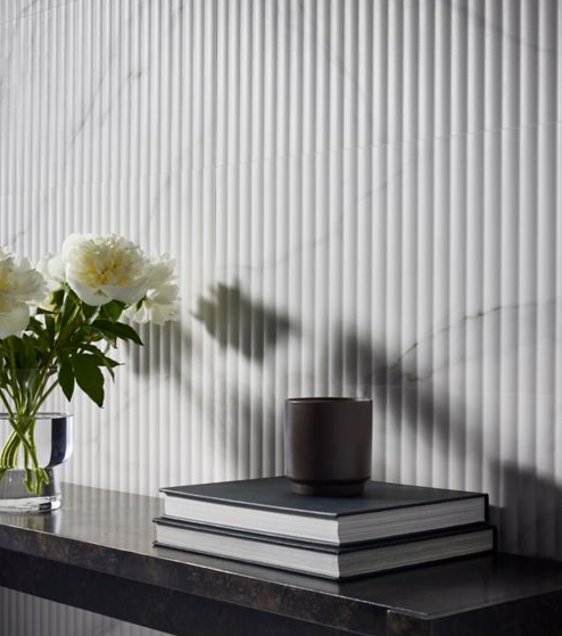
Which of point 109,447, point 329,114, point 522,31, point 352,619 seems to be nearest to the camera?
point 352,619

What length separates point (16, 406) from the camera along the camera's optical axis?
1107 mm

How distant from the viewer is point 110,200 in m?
1.25

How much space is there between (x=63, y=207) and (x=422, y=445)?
60cm

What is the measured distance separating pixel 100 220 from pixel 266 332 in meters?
0.31

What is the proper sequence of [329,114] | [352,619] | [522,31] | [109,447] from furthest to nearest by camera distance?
[109,447], [329,114], [522,31], [352,619]

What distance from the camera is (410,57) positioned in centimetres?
94

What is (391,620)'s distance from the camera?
2.20ft

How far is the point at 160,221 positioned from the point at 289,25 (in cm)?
26

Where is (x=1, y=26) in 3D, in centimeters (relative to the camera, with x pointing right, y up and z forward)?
(-36, 38, 141)

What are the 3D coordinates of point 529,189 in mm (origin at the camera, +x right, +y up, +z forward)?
(195, 101, 854)

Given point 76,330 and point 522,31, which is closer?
point 522,31

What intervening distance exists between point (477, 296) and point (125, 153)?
51cm

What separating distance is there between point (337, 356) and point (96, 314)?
0.28 m

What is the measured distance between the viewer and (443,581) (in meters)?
0.76

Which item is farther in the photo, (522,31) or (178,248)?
(178,248)

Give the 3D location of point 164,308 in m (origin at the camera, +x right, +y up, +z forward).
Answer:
(-0.12, 0.01, 1.12)

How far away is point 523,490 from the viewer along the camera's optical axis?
33.8 inches

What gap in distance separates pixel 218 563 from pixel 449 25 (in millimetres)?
480

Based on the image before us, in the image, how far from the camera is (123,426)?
1.23 meters

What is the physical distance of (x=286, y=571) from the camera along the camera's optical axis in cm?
78

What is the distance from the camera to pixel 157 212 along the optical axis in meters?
1.19
